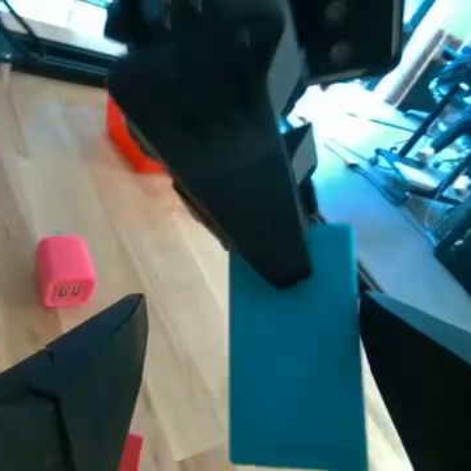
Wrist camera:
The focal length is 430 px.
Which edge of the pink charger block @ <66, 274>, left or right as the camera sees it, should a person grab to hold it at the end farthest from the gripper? left
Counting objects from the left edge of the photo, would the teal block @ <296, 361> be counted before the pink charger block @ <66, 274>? no
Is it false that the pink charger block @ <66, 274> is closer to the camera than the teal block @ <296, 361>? yes
